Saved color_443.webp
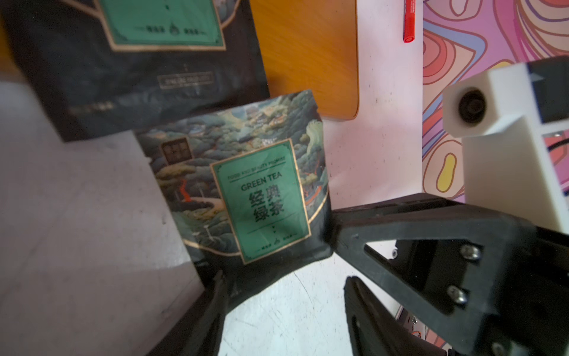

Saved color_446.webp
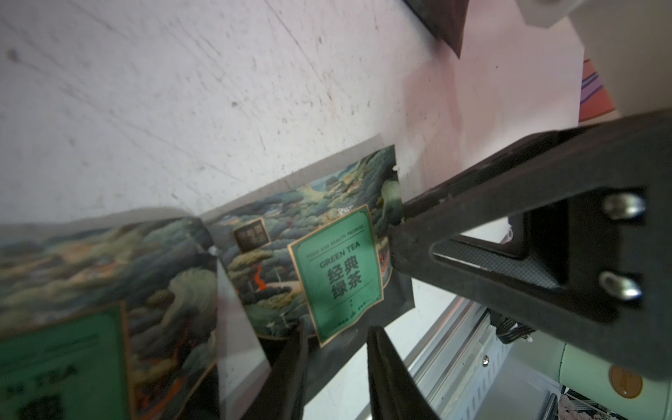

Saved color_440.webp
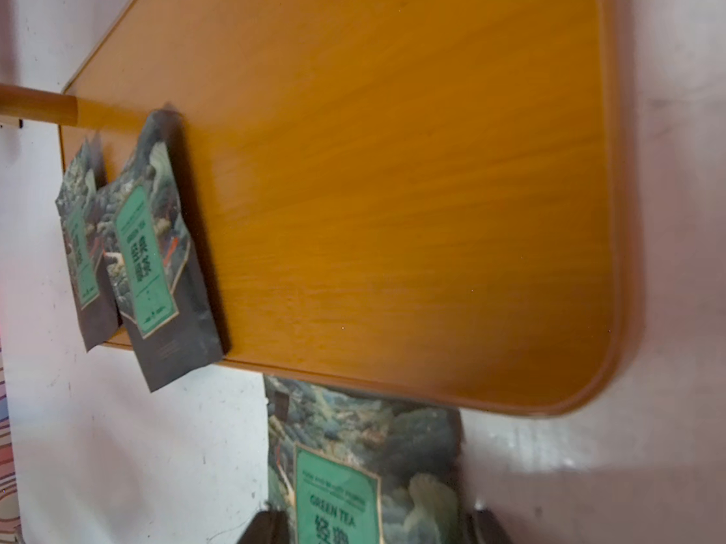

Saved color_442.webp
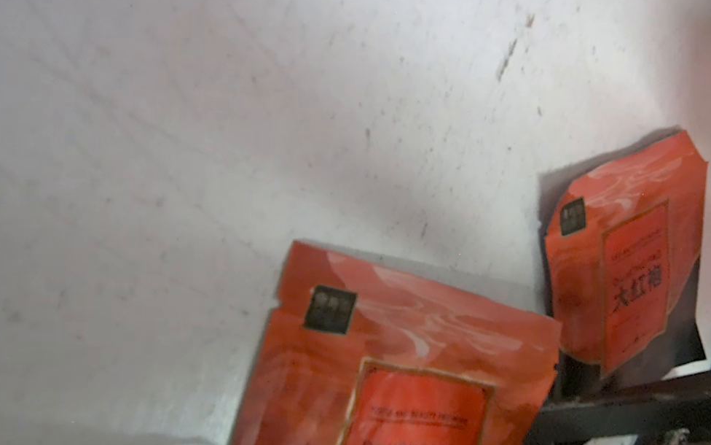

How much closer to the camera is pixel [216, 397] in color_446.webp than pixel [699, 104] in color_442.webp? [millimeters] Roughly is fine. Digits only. 80
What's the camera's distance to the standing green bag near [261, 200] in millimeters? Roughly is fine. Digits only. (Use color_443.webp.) 94
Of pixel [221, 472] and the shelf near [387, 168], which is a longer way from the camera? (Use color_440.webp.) pixel [221, 472]
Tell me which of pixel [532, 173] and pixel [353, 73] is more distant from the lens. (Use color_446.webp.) pixel [353, 73]
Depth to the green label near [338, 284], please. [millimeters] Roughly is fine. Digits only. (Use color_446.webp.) 101
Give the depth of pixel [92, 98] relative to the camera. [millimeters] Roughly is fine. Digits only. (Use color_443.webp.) 54
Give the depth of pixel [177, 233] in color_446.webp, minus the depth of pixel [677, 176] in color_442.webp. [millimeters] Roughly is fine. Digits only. -86
